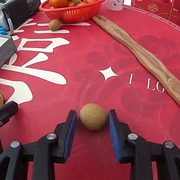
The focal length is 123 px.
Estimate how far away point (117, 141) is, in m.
0.073
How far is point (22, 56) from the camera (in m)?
0.203
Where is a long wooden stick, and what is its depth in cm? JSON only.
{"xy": [150, 69], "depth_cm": 15.7}
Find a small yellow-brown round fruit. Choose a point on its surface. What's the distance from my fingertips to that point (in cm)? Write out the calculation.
Where the fingertips would meet: at (93, 115), depth: about 12.9 cm
Small yellow-brown round fruit: at (93, 119), depth: about 10.7 cm
Ahead = object depth - fingertip depth = 10.7 - 12.9 = -2.2 cm
Right of the fingertips: about 0.0 cm
Down from the fingertips: about -0.3 cm
Distance = sqrt(ahead^2 + right^2 + down^2) = sqrt((-2.2)^2 + 0.0^2 + (-0.3)^2) = 2.2 cm
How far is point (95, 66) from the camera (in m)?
0.174
